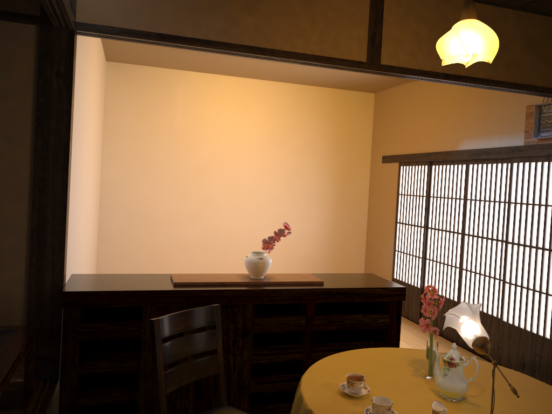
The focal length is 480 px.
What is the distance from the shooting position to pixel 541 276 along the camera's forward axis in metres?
4.17

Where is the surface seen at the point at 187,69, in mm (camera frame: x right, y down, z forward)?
(-1165, -1630, 6315)

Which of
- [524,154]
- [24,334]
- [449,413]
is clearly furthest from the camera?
[524,154]

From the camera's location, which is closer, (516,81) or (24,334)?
(24,334)

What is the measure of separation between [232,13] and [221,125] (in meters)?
3.60

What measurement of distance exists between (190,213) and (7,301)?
3.81 metres

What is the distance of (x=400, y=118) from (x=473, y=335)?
14.0 feet

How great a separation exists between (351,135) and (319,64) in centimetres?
400

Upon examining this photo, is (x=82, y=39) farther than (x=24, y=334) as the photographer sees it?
Yes

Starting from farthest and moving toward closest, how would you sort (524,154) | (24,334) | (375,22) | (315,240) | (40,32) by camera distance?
(315,240)
(524,154)
(375,22)
(40,32)
(24,334)

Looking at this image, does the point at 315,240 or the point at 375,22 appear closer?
the point at 375,22

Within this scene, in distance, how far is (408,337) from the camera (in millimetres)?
5329

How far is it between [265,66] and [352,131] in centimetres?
189

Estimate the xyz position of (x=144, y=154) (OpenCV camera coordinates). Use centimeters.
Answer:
(-173, -50, 626)

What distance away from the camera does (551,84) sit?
3713 mm

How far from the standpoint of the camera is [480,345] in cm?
183

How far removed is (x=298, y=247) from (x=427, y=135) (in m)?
2.38

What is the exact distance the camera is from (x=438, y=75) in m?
3.41

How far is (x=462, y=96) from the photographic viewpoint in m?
5.25

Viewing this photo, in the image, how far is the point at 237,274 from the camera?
10.9 feet

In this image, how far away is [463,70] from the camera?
11.4ft

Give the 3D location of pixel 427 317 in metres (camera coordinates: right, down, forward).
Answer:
(1.82, 1.50, 5.76)

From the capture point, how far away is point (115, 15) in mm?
2779
